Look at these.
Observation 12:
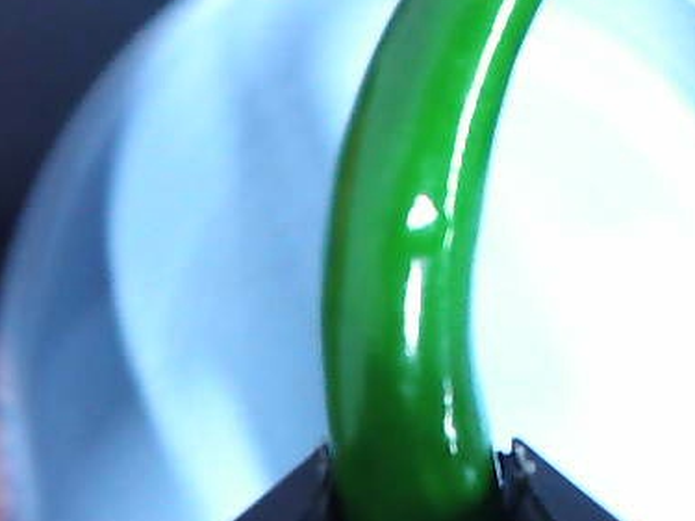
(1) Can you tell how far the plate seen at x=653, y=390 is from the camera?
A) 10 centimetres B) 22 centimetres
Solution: B
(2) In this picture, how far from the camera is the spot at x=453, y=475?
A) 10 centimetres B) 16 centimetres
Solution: A
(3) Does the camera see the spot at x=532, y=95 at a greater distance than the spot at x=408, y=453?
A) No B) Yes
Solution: B
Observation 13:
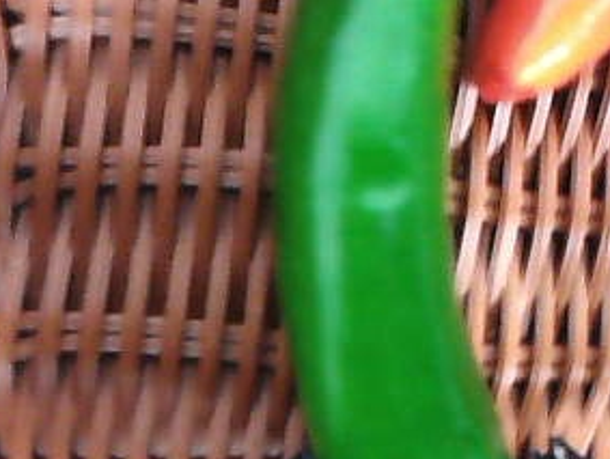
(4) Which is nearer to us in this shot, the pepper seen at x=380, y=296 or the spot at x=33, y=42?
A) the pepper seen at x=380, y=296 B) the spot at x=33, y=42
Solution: A
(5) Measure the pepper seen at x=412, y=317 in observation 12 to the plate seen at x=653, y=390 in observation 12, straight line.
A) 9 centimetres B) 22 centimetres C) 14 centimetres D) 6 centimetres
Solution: C
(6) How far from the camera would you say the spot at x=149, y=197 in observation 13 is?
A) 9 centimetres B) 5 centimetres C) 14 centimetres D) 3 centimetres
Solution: C
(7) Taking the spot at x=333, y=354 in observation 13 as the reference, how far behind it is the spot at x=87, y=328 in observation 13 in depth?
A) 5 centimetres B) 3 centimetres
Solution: B
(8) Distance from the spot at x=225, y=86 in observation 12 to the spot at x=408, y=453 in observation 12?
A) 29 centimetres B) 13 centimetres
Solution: B
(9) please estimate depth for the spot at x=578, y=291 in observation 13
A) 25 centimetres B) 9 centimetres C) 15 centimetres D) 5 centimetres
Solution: C
